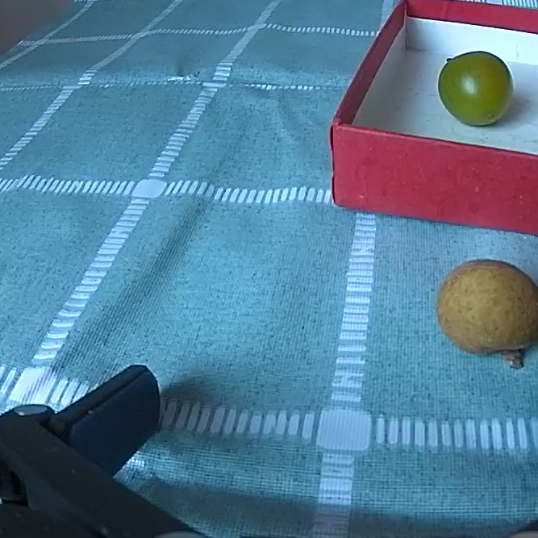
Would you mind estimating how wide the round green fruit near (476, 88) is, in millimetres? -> 34 millimetres
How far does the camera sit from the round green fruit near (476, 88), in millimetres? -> 260 millimetres
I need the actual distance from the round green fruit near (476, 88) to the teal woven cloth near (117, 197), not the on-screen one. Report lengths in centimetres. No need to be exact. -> 16 centimetres
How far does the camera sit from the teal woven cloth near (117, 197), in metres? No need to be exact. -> 0.23 metres
